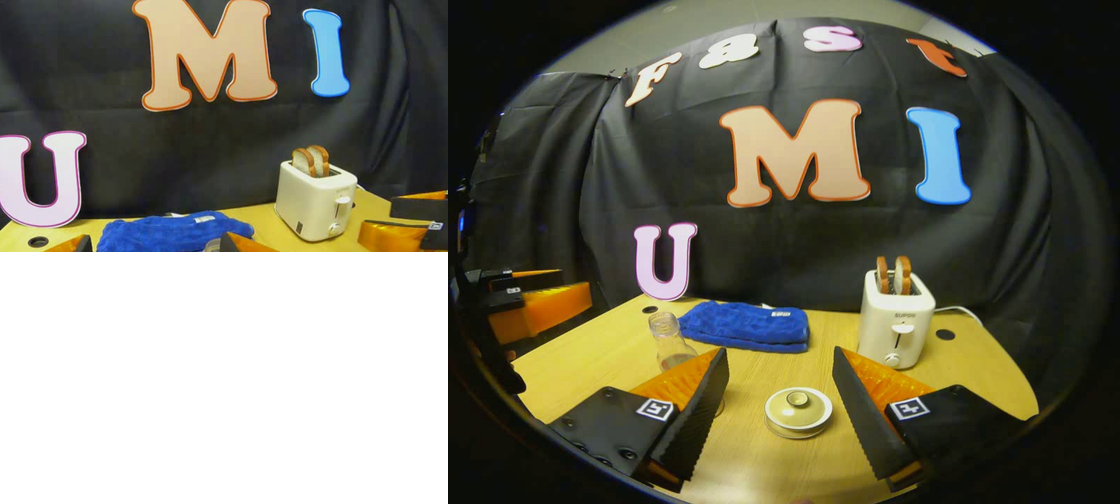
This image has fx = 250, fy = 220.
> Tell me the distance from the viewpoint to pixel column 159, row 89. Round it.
55 cm.
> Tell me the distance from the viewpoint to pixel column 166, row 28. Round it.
53 cm.
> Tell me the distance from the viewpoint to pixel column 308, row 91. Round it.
69 cm.
